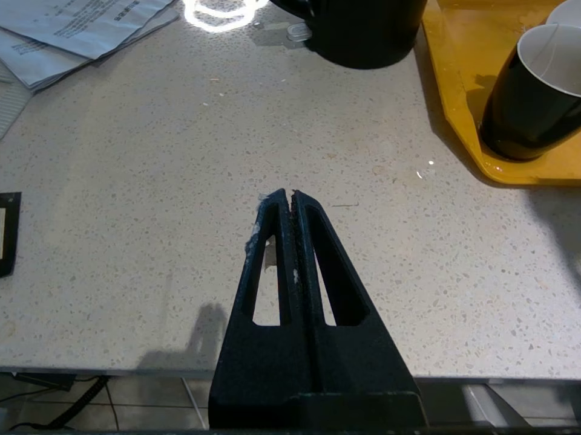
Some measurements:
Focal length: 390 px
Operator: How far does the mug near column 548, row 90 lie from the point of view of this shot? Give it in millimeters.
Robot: 328 millimeters.
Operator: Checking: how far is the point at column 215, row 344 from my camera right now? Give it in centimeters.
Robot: 30.4 centimeters.
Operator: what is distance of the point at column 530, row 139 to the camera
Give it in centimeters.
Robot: 37.6 centimeters.
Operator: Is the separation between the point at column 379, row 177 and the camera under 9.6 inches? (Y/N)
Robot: N.
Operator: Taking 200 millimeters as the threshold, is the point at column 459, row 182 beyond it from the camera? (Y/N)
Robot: Y.
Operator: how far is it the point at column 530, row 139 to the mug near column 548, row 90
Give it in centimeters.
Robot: 5.8 centimeters.
